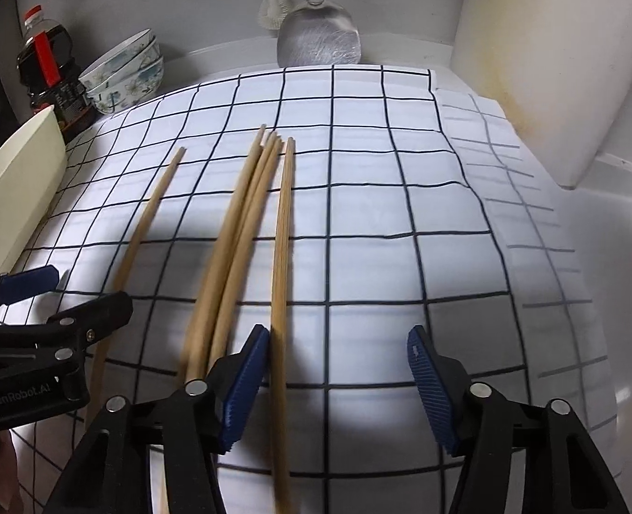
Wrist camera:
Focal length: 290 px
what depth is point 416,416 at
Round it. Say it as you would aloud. Ten centimetres
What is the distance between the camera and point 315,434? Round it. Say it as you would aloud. Ten centimetres
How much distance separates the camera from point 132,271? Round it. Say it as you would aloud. Fifteen centimetres
